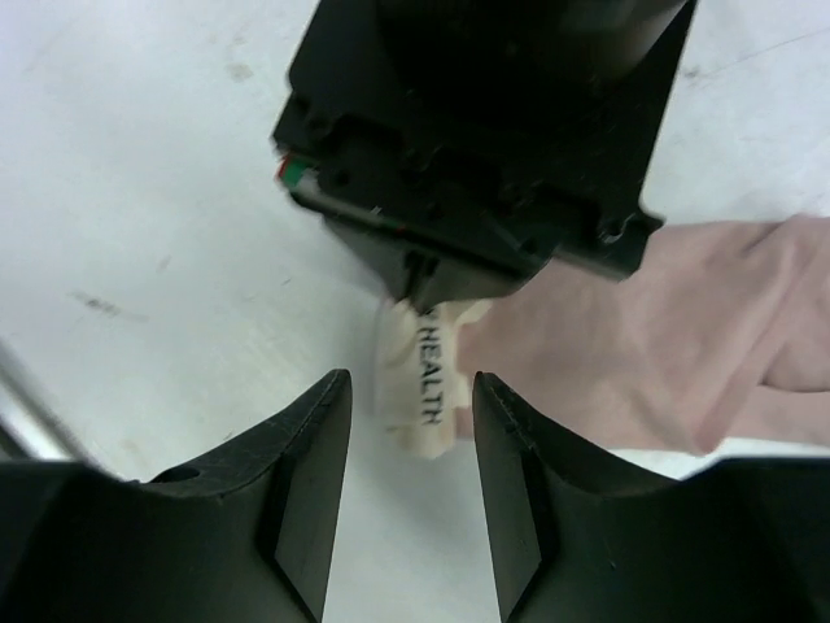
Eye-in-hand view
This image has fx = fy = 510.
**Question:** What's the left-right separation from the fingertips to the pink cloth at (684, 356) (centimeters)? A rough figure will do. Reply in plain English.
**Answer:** The side offset from the fingertips to the pink cloth at (684, 356) works out to 12 centimeters right.

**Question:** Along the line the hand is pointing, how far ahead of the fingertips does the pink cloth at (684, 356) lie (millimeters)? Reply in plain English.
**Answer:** The remaining forward travel before the fingers are even with the pink cloth at (684, 356) is 45 millimeters.

